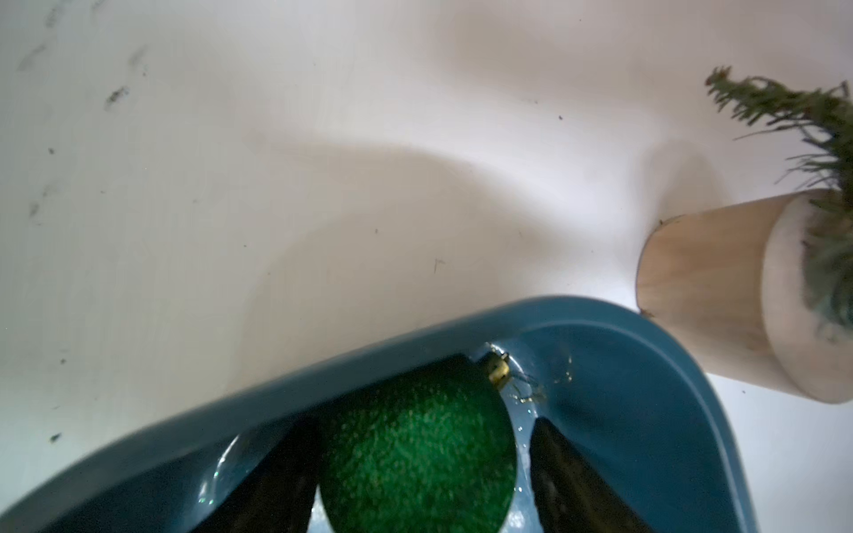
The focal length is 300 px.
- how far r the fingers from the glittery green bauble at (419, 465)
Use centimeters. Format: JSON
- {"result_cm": 1.6}
